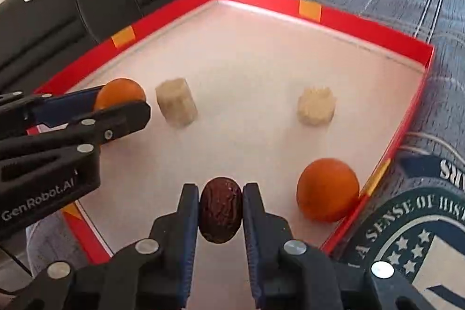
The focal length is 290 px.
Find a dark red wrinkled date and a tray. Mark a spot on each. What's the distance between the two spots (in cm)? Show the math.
Dark red wrinkled date: pixel (219, 218), depth ≈ 11.0 cm
Tray: pixel (248, 49), depth ≈ 25.2 cm
Gap in the image plane ≈ 10.6 cm
Depth gap = 25.2 - 11.0 = 14.2 cm
Straight-line distance = √(gap in the image plane² + depth gap²) = √(10.6² + 14.2²) = 17.7 cm
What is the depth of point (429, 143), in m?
0.15
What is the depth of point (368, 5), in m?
0.28
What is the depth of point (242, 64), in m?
0.24
